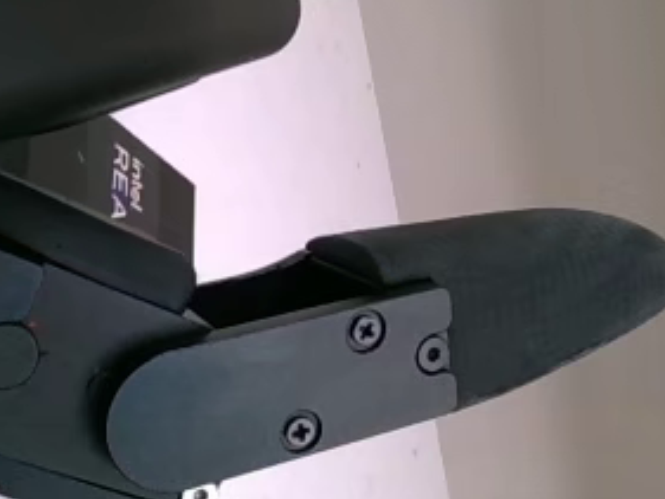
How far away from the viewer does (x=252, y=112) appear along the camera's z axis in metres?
0.40

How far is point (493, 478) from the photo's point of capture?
2.071ft

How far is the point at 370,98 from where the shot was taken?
58.2 centimetres

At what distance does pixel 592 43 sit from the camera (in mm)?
541

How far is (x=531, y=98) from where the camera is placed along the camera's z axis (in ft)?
1.83

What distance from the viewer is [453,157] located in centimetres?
58.3

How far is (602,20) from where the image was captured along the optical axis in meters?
0.54

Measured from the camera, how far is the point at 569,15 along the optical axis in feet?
1.77

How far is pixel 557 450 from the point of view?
0.61m
